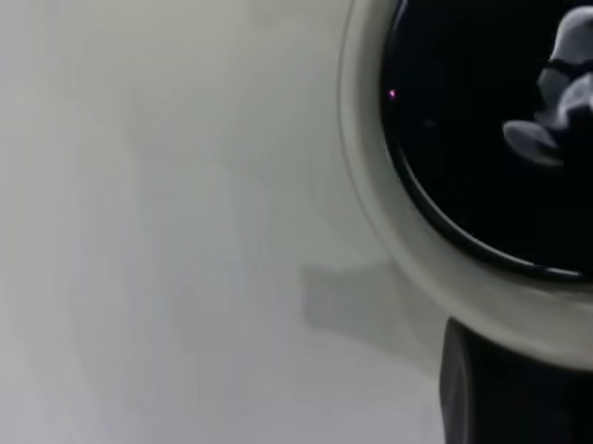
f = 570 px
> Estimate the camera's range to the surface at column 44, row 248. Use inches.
Around 9.6 inches.
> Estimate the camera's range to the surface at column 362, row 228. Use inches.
Around 7.9 inches.
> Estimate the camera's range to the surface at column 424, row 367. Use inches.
Around 8.0 inches.
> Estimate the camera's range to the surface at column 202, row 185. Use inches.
Around 8.4 inches.
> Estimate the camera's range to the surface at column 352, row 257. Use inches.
Around 8.0 inches.
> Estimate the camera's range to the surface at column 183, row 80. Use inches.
Around 8.2 inches.
